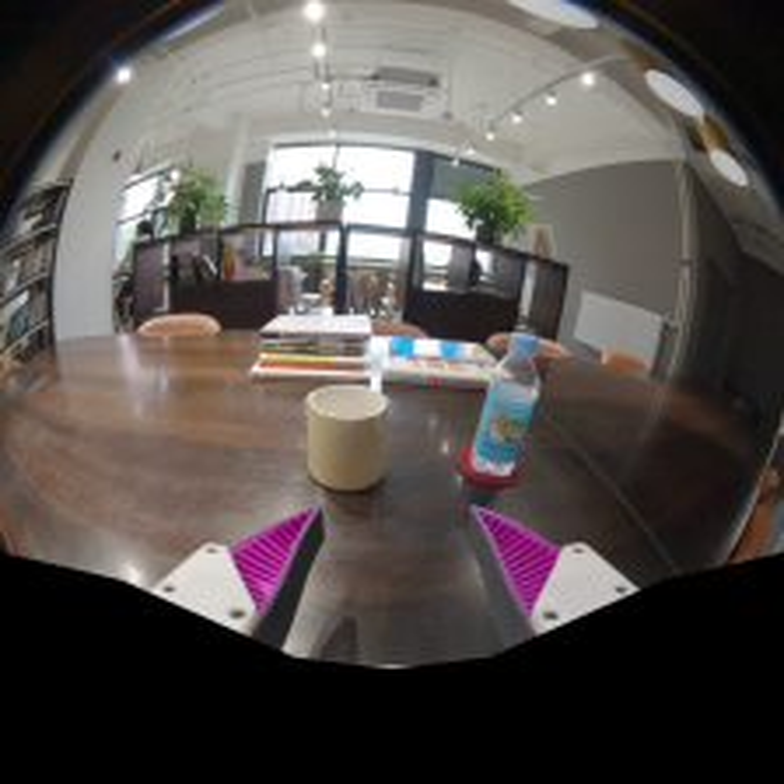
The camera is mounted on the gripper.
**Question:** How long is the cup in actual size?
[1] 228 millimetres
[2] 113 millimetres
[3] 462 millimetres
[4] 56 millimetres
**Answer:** [2]

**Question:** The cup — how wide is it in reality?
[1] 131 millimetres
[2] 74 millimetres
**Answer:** [2]

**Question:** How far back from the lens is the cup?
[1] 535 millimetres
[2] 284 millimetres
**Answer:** [2]

